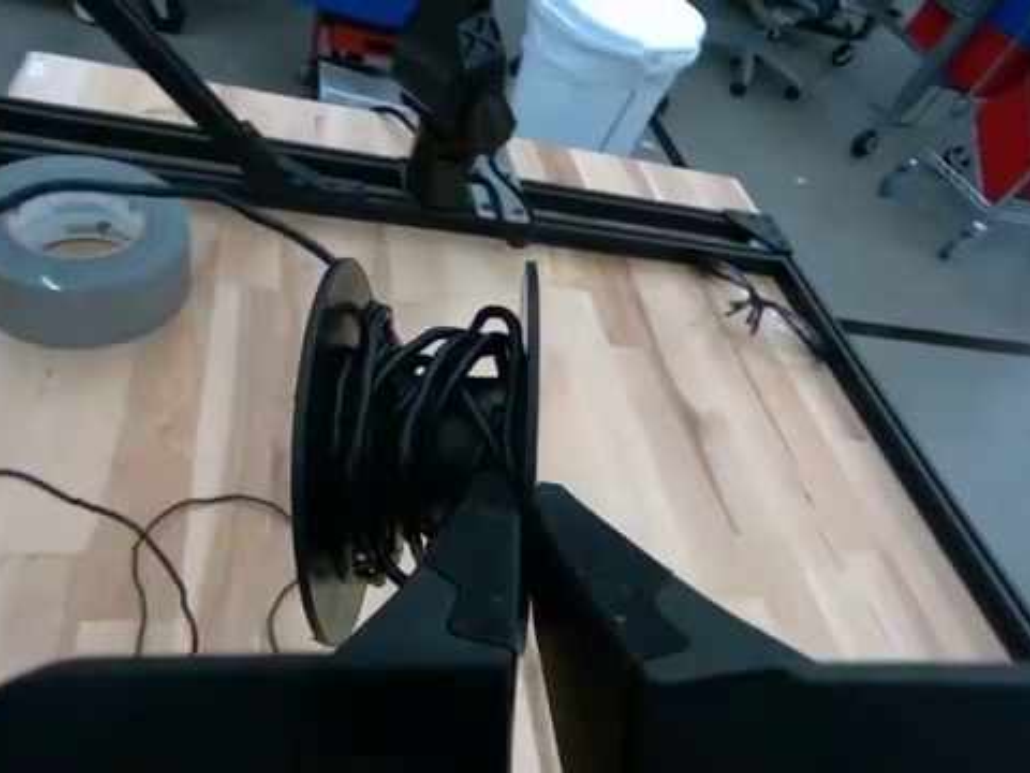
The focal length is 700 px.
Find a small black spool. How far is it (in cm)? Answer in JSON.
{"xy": [380, 507], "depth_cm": 12.3}
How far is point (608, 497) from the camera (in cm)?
46.6
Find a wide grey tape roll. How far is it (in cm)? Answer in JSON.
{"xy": [65, 301], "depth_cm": 40.1}
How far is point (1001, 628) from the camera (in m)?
0.476
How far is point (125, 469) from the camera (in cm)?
38.7
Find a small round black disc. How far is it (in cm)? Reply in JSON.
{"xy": [329, 587], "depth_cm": 11.6}
